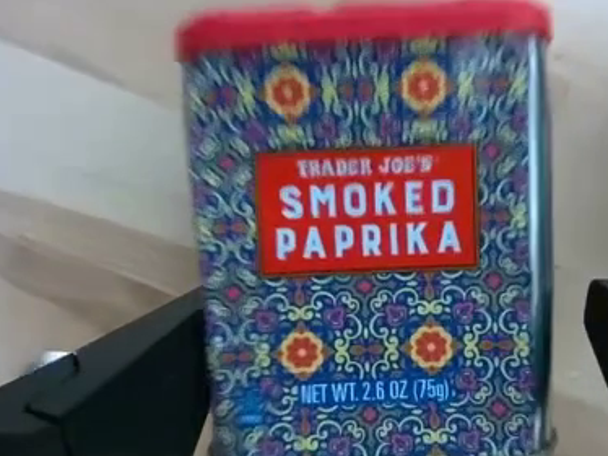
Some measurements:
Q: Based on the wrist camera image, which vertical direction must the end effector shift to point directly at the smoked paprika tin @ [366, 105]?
up

